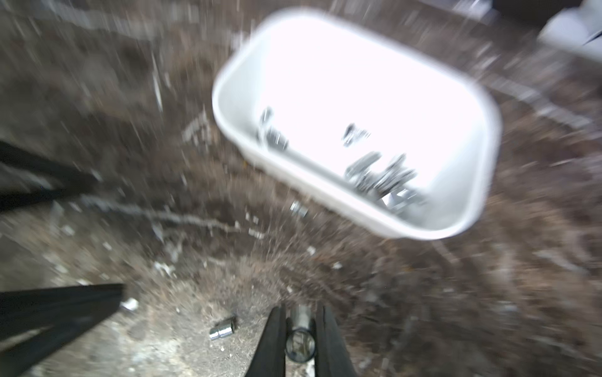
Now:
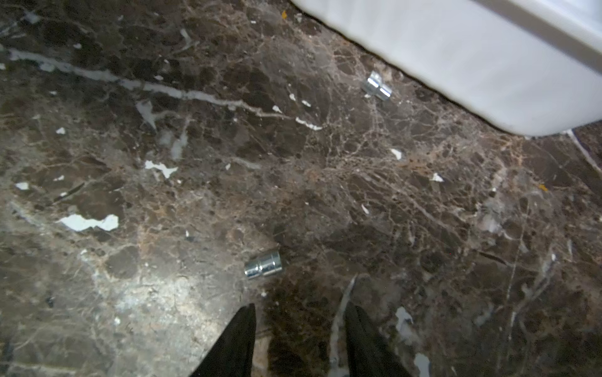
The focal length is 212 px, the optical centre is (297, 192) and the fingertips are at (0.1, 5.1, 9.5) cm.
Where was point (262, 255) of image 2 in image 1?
[222, 323]
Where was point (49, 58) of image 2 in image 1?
[104, 201]
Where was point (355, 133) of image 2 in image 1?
[285, 238]
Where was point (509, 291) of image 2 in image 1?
[382, 343]
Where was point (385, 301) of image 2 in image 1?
[299, 352]
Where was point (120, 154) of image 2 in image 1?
[141, 259]
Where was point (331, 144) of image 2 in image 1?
[269, 246]
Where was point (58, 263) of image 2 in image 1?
[99, 331]
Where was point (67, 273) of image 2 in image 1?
[104, 338]
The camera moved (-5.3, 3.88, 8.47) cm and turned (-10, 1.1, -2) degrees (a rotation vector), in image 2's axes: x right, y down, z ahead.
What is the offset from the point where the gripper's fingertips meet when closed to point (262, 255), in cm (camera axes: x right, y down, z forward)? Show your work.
Match in image 1: (222, 323)
Lens distortion: small
With the camera's turn undone = (222, 323) rotated by (10, -1.1, 2) degrees = (220, 275)
Parallax in x = 220 - 262 = -42 px
Pixels from centre = 220 - 297 = -77 px
Depth = (focal length * move right - pixels from centre * move ahead) / parallax = (212 * (-5.3) - (-77) * 8.47) / (-42) = (-1123.6 - (-652.19)) / (-42) = -471.41 / (-42) = 11.2 cm
Right of the camera ≈ -1.9 cm
Down from the camera ≈ 3.1 cm
Offset = (right, down, depth) - fingertips = (-1.9, 3.1, 11.2) - (0.1, 5.1, 9.5) = (-2.0, -2.0, 1.7) cm
Between the fingers? no
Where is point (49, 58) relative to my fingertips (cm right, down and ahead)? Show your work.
Match in image 1: (104, 201)
Lens distortion: small, but non-square pixels can throw off triangulation
Estimated depth ≈ 12.9 cm
Right of the camera ≈ -15.2 cm
Down from the camera ≈ -7.6 cm
Offset = (right, down, depth) - fingertips = (-15.2, -7.6, 12.9) - (0.1, 5.1, 9.5) = (-15.3, -12.7, 3.4) cm
Between the fingers? no
